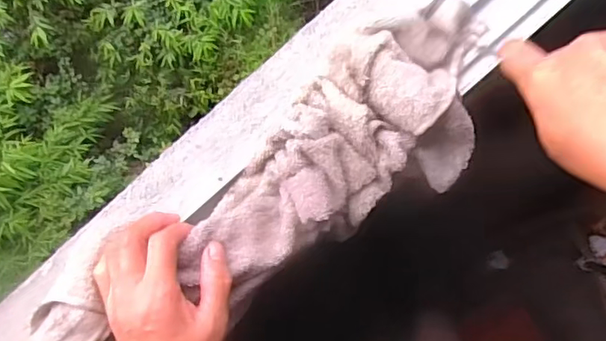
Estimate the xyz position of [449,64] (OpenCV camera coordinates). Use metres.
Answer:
(0.110, -0.081, 0.439)

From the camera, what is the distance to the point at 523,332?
110.9 cm

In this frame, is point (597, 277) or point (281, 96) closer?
point (281, 96)

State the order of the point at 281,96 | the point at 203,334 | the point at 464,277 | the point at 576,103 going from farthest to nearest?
the point at 464,277
the point at 281,96
the point at 203,334
the point at 576,103

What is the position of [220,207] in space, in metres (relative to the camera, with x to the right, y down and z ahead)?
(-0.065, 0.028, 0.420)

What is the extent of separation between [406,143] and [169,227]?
0.601ft

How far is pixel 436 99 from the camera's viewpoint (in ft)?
1.298

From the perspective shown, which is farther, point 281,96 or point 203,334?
point 281,96

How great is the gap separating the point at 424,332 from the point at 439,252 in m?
0.311

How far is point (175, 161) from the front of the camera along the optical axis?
1.500 feet

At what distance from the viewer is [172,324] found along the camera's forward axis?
0.363 m

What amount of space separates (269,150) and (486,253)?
1.155m

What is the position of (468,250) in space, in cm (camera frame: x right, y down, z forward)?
(40.2, 19.7, 142.2)

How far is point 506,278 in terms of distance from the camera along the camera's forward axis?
1.442m

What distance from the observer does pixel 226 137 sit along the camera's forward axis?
46.6 cm

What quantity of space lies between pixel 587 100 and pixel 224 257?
0.244 metres

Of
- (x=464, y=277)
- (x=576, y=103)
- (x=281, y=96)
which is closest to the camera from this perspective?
(x=576, y=103)

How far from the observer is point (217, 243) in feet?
1.311

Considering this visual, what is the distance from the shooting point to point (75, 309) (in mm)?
390

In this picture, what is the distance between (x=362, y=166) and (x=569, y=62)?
0.153 metres

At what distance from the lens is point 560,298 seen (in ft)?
4.726

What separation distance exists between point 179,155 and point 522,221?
1182 millimetres

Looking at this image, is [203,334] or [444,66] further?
[444,66]
